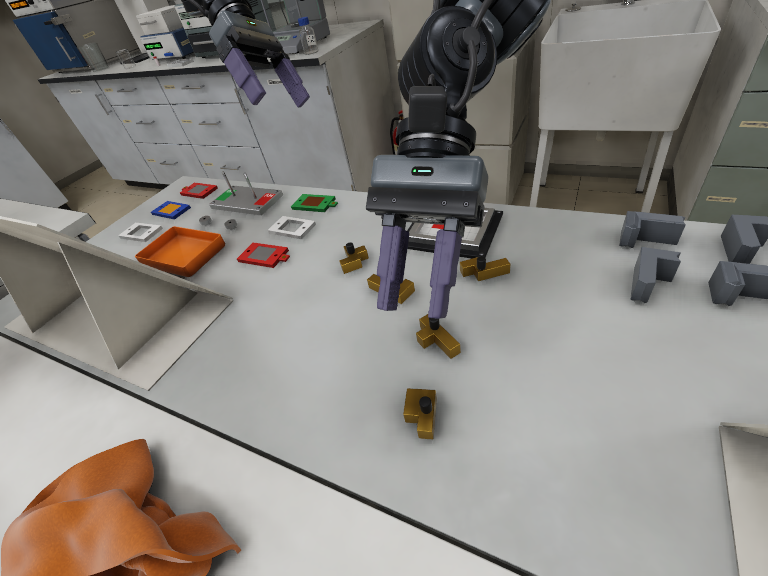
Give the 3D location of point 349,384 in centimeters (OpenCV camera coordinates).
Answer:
(-4.6, 12.9, 51.9)

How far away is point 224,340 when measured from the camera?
61.7 centimetres

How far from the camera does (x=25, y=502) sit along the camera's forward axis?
1.552 ft

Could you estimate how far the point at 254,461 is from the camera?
462 millimetres

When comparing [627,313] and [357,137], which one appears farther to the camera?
[357,137]

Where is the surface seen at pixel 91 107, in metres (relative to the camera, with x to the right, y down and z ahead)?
(-2.078, -1.282, 2.760)

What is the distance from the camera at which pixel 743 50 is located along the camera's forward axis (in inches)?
53.34

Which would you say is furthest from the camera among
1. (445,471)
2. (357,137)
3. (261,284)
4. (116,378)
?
(357,137)

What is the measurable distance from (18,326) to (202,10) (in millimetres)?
658

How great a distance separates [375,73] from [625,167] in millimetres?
1527

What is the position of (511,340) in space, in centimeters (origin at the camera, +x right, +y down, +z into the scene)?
(17.3, 7.1, 52.7)

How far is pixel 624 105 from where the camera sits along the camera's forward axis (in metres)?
1.520

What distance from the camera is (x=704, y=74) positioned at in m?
1.806

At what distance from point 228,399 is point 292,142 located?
1969mm

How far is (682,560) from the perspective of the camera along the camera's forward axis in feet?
1.094

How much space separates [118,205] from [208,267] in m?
3.046

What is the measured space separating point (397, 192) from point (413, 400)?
25.5 cm

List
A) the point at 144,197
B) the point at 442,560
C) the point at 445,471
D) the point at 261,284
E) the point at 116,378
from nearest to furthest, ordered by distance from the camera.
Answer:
the point at 442,560
the point at 445,471
the point at 116,378
the point at 261,284
the point at 144,197

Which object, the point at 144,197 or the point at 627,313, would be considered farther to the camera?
the point at 144,197

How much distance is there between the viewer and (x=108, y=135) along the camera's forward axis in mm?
2904

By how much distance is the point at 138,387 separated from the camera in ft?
1.890

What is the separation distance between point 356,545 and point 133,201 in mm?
3554
